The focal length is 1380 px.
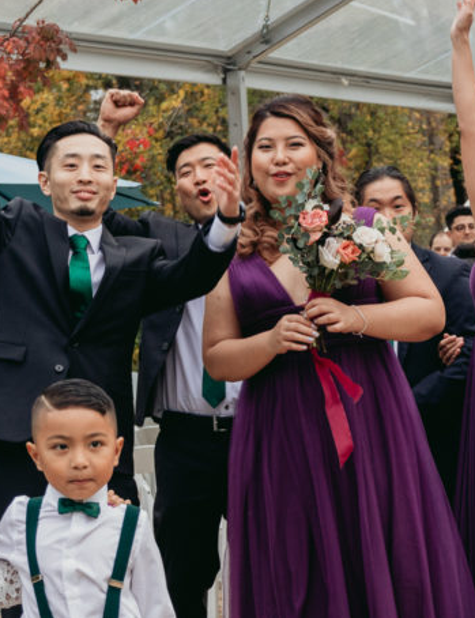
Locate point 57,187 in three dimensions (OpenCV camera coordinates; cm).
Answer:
(-49, -33, 377)

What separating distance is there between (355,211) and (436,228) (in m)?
15.0

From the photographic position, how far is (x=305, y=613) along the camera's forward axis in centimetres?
423

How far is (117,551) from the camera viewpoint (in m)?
2.94

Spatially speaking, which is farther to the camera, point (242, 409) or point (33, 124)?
point (33, 124)

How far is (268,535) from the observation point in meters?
4.30

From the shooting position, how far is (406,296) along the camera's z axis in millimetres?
4359

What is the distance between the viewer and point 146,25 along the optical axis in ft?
27.1

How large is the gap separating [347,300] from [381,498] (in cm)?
63

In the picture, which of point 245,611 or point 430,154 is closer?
point 245,611

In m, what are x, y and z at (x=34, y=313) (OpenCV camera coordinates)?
(-0.54, 0.01, 3.71)

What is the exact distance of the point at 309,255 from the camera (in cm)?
418

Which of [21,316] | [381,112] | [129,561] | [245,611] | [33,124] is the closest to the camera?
[129,561]

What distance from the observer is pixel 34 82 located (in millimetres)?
7797

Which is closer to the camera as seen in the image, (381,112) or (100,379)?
(100,379)

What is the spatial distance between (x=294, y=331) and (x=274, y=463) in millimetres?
473

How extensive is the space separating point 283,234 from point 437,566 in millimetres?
1151

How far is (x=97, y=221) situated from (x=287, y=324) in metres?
0.67

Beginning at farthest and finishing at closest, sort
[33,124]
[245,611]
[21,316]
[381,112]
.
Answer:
[381,112] > [33,124] > [245,611] > [21,316]

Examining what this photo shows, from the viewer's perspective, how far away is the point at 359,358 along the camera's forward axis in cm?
435

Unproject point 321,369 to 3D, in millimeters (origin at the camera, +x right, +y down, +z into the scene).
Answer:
(259, 186, 4220)

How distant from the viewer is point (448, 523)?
436 cm

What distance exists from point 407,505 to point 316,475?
30cm
